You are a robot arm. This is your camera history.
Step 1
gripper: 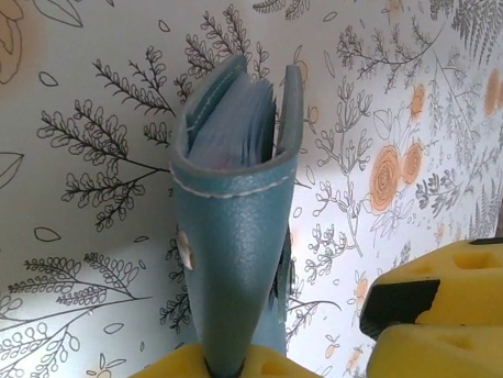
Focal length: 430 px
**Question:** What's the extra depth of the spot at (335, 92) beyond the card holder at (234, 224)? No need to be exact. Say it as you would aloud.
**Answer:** Thirteen centimetres

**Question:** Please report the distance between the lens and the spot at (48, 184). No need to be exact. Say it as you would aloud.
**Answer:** Ten centimetres

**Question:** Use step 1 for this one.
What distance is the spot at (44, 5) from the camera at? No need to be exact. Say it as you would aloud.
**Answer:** Nine centimetres

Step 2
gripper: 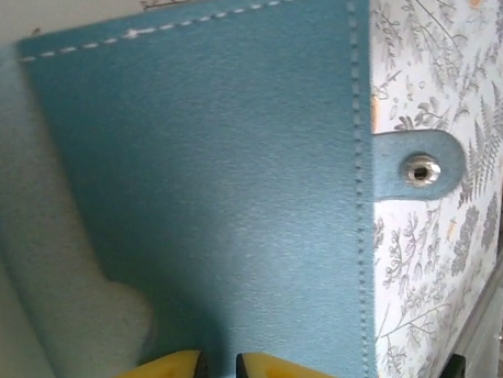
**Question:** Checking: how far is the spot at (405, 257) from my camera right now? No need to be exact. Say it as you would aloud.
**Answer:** Twenty-seven centimetres

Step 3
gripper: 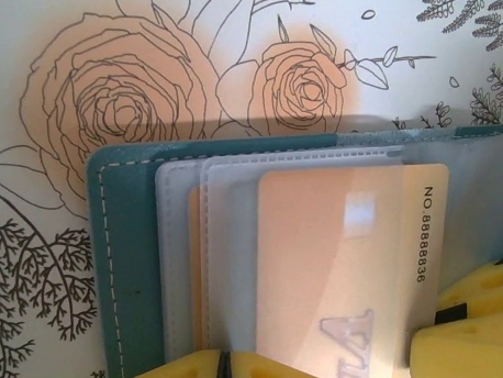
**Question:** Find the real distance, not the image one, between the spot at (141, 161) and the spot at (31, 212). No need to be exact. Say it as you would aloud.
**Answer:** Two centimetres

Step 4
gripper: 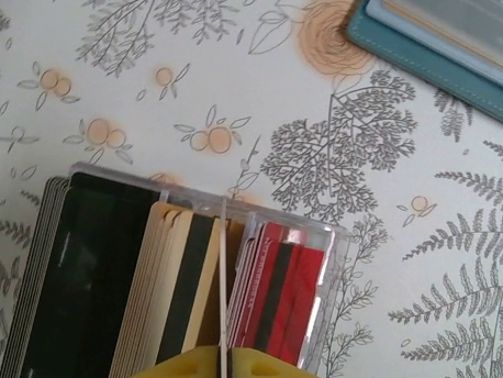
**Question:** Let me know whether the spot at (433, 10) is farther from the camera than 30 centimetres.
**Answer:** No

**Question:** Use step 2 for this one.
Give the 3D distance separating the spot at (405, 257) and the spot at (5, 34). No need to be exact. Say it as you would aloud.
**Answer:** Twenty-five centimetres

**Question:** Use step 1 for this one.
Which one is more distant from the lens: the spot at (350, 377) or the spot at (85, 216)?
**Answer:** The spot at (350, 377)

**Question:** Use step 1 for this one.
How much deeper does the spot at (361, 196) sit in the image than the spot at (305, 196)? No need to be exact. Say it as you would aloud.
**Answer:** Four centimetres

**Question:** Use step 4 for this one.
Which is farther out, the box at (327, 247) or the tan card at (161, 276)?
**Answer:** The box

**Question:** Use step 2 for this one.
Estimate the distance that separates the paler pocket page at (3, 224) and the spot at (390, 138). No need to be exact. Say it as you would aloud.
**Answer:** Nine centimetres

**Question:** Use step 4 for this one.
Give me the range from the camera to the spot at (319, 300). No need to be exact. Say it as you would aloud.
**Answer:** Seventeen centimetres

